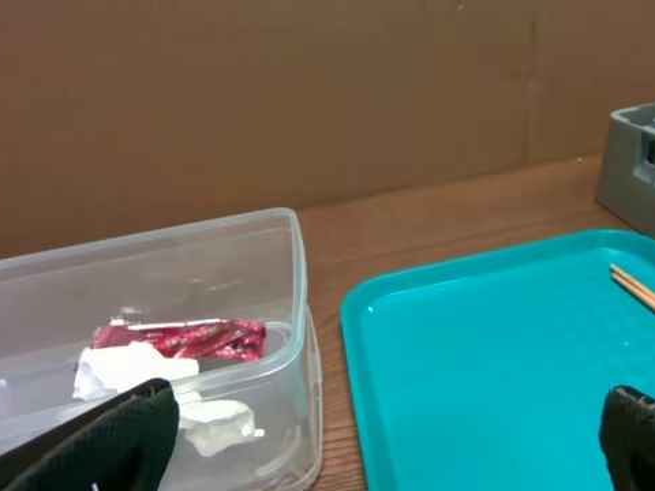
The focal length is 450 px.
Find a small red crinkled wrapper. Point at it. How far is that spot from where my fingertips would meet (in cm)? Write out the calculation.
Where the fingertips would meet: pixel (387, 403), depth ≈ 9.5 cm
Small red crinkled wrapper: pixel (213, 338), depth ≈ 32.9 cm
Forward = object depth - fingertip depth = 32.9 - 9.5 = 23.4 cm
Right of the fingertips ≈ -13.1 cm
Down from the fingertips ≈ 3.5 cm
Straight-line distance = √(forward² + right² + down²) = √(23.4² + (-13.1)² + 3.5²) = 27.0 cm
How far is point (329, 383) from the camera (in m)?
0.327
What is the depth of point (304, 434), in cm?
25.5
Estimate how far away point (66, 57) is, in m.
0.475
